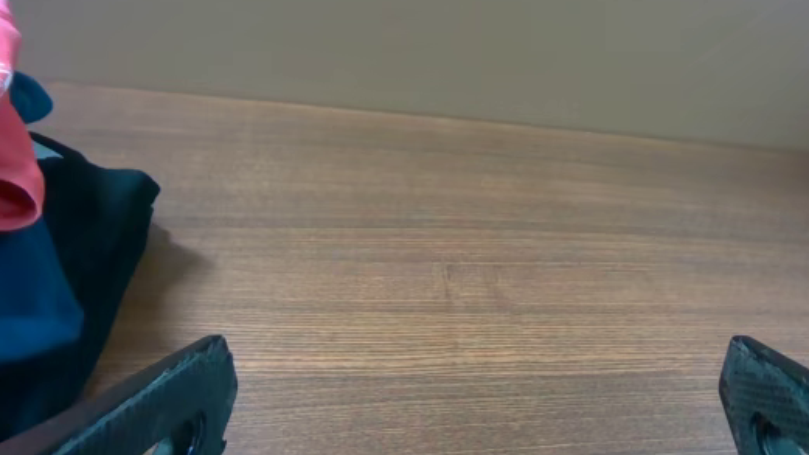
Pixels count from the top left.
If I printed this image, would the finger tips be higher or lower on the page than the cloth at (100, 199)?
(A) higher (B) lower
(B)

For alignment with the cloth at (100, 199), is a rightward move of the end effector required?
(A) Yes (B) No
(B)

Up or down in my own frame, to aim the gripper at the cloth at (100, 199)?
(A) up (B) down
(B)

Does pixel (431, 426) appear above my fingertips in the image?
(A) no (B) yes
(A)

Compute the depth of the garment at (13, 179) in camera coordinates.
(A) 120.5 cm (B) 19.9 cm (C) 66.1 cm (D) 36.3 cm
(B)

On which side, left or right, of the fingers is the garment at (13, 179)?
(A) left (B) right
(A)

